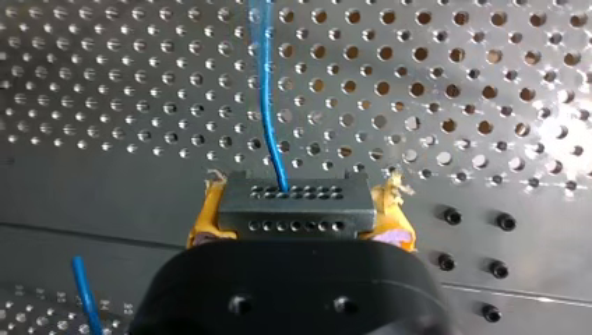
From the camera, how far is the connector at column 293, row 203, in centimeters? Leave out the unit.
11.7
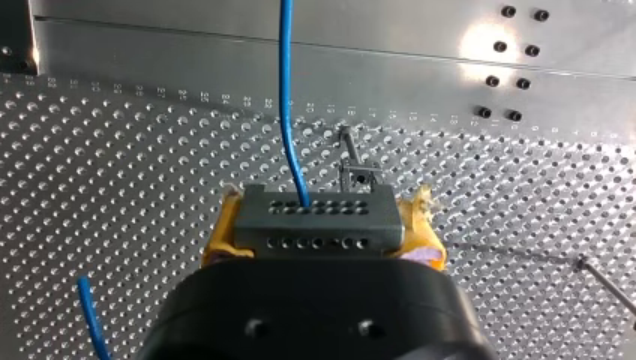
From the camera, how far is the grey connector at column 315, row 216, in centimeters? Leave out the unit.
11.8
